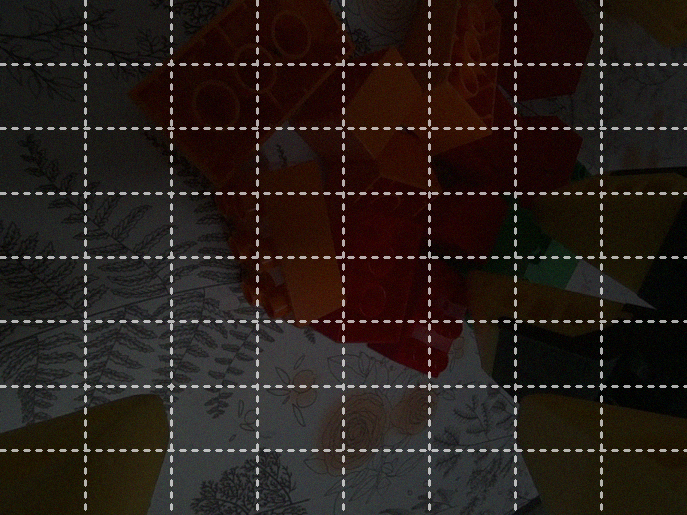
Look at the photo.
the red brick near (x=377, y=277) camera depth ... 158 millimeters
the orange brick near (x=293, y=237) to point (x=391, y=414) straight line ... 125 millimeters
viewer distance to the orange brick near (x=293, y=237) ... 122 millimeters
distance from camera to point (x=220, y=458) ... 156 millimeters
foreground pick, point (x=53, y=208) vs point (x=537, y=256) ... point (x=53, y=208)
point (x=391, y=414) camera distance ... 207 millimeters
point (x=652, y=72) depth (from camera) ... 315 millimeters
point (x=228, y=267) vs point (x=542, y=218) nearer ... point (x=228, y=267)
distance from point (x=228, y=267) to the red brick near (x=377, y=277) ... 54 millimeters
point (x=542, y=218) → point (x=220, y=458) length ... 178 millimeters
